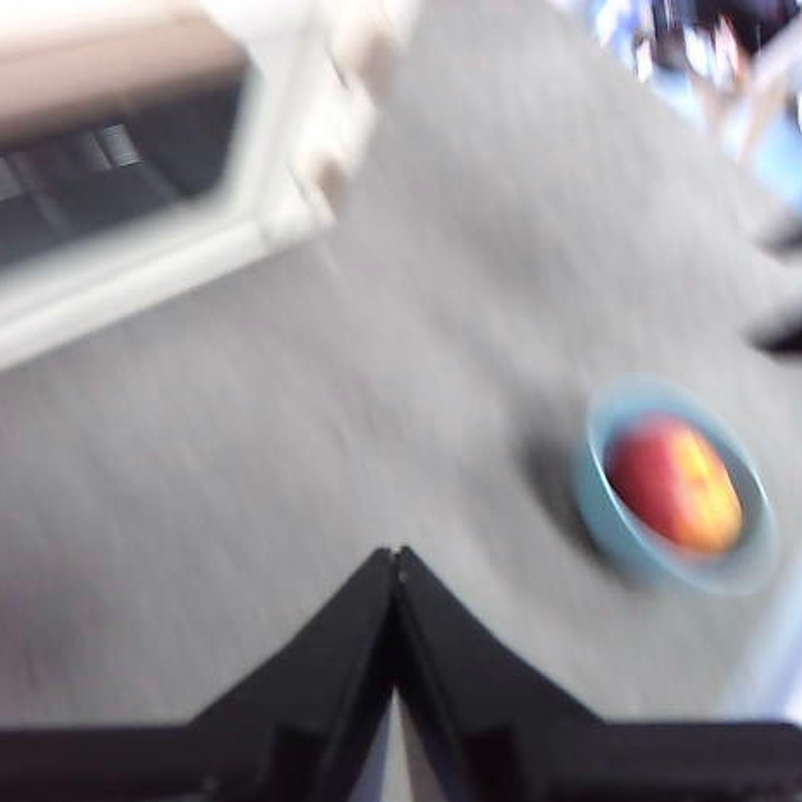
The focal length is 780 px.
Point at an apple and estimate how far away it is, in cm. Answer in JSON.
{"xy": [664, 469], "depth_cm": 43.7}
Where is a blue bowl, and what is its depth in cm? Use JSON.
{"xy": [626, 542], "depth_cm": 44.0}
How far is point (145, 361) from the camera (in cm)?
43.3
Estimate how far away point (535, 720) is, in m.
0.08
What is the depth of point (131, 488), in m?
0.39
